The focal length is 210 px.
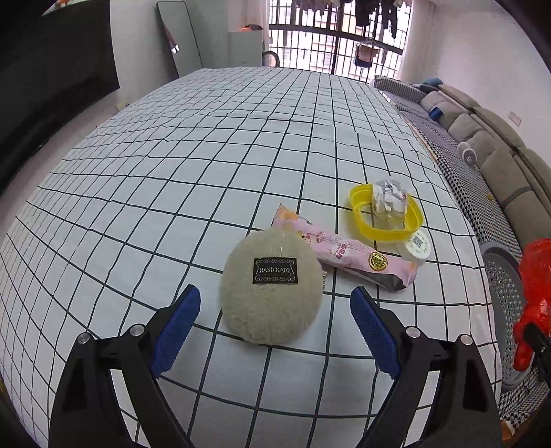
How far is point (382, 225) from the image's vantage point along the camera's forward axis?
17.3 centimetres

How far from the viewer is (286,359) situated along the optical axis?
0.396ft

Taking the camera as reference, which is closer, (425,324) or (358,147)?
(425,324)

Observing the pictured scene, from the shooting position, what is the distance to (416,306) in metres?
0.14

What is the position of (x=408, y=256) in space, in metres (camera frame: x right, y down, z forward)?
(0.121, 0.024, 0.166)

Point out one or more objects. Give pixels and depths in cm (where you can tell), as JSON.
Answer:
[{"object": "grey sofa", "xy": [489, 138]}, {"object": "basket", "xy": [505, 286]}, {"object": "pink snack wrapper", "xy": [348, 252], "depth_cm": 14.6}, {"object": "round beige fluffy pouch", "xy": [272, 289], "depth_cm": 10.8}, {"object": "white lid", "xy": [417, 245], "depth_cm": 16.7}, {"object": "checked tablecloth", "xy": [207, 155], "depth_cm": 25.4}]

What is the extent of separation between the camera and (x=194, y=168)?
23.7 centimetres

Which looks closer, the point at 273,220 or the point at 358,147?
the point at 273,220

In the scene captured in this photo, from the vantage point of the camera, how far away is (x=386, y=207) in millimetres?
172

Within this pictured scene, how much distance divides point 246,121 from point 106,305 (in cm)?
32.8

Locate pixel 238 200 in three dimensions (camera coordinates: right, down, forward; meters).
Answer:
(-0.037, -0.030, 0.205)

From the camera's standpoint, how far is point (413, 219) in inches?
6.67

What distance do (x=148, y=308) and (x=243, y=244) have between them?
0.307ft

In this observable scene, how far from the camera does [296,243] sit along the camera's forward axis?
0.12m

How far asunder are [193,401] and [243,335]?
0.06m

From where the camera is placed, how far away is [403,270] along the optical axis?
5.43 inches

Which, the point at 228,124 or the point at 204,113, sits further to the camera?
the point at 204,113

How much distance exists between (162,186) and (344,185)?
209mm
